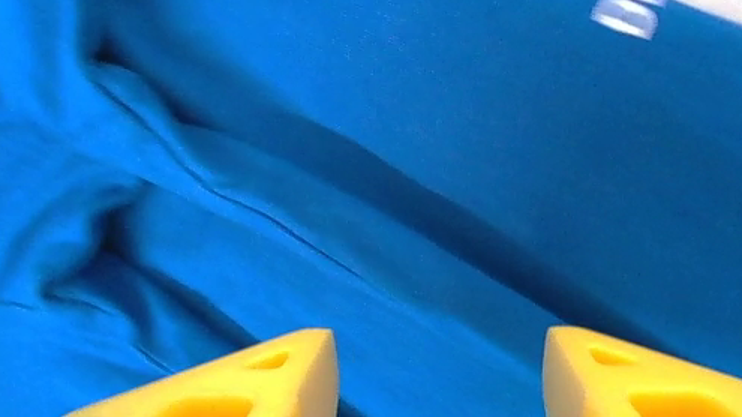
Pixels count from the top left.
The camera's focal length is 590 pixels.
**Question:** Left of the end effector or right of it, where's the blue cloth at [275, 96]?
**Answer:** From what I can see, left.

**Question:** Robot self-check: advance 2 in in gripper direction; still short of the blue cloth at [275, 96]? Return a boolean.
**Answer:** true

